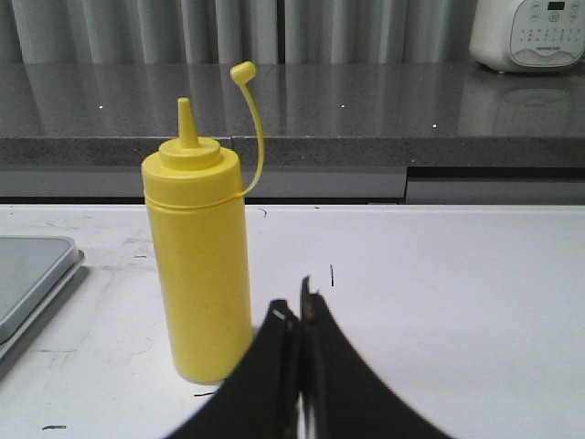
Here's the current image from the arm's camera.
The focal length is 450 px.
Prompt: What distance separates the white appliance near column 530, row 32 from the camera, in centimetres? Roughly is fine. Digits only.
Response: 85

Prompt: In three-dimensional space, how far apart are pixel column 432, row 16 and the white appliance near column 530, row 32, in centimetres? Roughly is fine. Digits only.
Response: 29

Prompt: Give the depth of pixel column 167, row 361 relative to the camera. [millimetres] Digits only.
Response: 352

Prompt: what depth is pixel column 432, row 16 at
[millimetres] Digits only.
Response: 1087

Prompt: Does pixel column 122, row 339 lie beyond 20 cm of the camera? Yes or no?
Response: yes

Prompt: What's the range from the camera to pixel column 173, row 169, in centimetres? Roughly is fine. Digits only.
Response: 27

